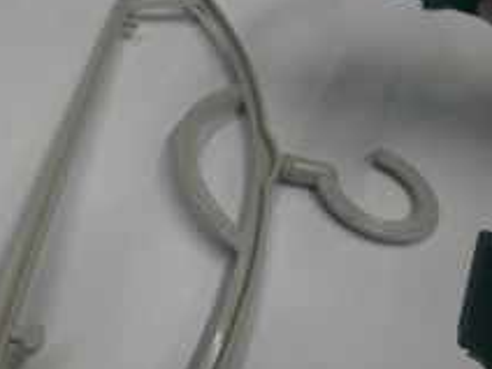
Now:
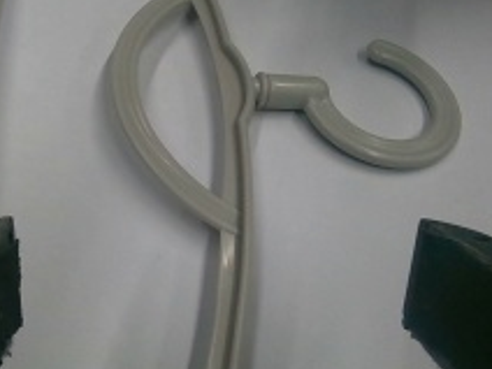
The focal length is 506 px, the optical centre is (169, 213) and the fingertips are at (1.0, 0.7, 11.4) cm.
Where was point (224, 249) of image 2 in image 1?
[239, 265]
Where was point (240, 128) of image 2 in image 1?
[265, 188]
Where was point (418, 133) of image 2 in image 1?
[405, 218]
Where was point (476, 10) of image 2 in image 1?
[465, 140]
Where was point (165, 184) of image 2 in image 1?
[203, 215]
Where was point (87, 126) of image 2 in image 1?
[152, 170]
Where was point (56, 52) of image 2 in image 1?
[138, 115]
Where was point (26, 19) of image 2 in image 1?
[119, 91]
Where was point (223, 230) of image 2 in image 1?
[241, 253]
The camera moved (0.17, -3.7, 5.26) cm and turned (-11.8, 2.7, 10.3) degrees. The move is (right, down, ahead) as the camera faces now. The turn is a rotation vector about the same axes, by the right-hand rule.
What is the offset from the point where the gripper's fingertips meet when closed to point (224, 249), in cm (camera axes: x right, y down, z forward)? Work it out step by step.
Match in image 1: (239, 265)
Lens distortion: small
Without the rotation = (239, 265) rotated by (11.8, -2.7, -10.3) degrees = (214, 150)
Disparity in y = 150 - 249 = -99 px
Pixels from centre = 150 - 213 = -63 px
Depth = (focal length · move down - pixels from centre · move ahead) / disparity = (506 · (-3.7) - (-63) · 5.26) / (-99) = (-1872.2 - (-331.38)) / (-99) = -1540.82 / (-99) = 15.6 cm
Right of the camera = (x - centre x) · depth / focal length = (224 - 169) · 15.6 / 506 = 1.7 cm
Down from the camera = (y - centre y) · depth / focal length = (249 - 213) · 15.6 / 506 = 1.1 cm
From the fingertips = (right, down, depth) - fingertips = (1.7, 1.1, 15.6) - (1.0, 0.7, 11.4) = (0.7, 0.4, 4.2) cm
Between the fingers? no
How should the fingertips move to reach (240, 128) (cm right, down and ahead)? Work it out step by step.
Match in image 1: (265, 188)
Lens distortion: small
Without the rotation = (265, 188) rotated by (11.8, -2.7, -10.3) degrees = (228, 67)
Disparity in y = 67 - 128 = -61 px
Pixels from centre = 67 - 213 = -146 px
Depth = (focal length · move down - pixels from centre · move ahead) / disparity = (506 · (-3.7) - (-146) · 5.26) / (-61) = (-1872.2 - (-767.96)) / (-61) = -1104.24 / (-61) = 18.1 cm
Right of the camera = (x - centre x) · depth / focal length = (240 - 169) · 18.1 / 506 = 2.5 cm
Down from the camera = (y - centre y) · depth / focal length = (128 - 213) · 18.1 / 506 = -3.0 cm
From the fingertips = (right, down, depth) - fingertips = (2.5, -3.0, 18.1) - (1.0, 0.7, 11.4) = (1.5, -3.7, 6.7) cm
Between the fingers? no
